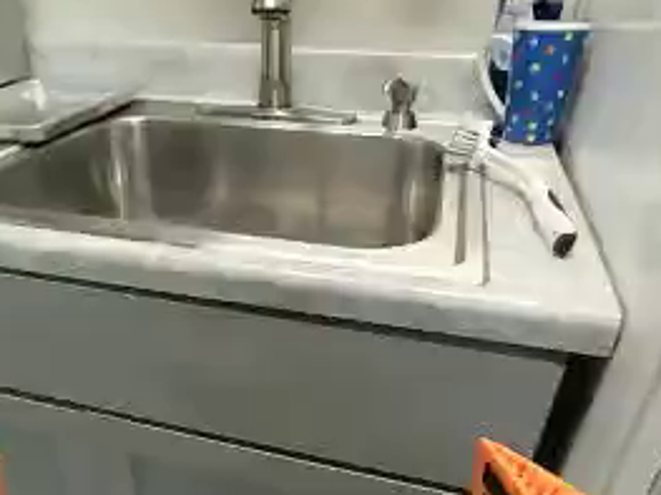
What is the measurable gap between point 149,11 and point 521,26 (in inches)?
23.22

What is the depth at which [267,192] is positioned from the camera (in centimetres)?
94.0

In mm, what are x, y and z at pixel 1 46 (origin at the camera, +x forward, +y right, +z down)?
(1001, -564, -345)

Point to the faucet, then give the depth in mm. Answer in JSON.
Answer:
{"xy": [272, 28], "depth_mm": 921}

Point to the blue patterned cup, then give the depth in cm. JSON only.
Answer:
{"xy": [546, 81], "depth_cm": 82.1}

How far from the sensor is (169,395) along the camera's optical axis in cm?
57.6

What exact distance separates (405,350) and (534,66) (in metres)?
0.474

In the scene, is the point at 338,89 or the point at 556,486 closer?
the point at 556,486

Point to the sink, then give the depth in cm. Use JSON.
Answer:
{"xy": [224, 184], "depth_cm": 94.7}

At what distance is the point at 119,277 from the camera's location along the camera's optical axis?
52.6 centimetres

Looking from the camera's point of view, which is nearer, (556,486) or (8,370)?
(556,486)

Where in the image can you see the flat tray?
[21, 114]

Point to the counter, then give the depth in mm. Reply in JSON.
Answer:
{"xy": [566, 275], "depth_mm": 527}

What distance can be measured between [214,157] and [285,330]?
1.603 ft

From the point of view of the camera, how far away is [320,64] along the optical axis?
1.002 meters

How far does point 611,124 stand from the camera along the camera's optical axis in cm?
62.9

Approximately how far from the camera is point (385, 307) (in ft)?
1.614

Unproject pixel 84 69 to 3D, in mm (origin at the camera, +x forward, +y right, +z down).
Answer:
(1059, -439, -316)

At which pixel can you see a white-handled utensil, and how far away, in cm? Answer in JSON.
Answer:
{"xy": [513, 184], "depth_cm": 70.4}

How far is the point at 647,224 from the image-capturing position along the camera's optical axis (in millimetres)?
463

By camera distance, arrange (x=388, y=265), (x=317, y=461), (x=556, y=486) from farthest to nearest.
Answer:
1. (x=317, y=461)
2. (x=388, y=265)
3. (x=556, y=486)

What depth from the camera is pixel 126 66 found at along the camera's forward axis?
104.7 cm

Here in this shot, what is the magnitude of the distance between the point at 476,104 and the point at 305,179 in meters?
0.283
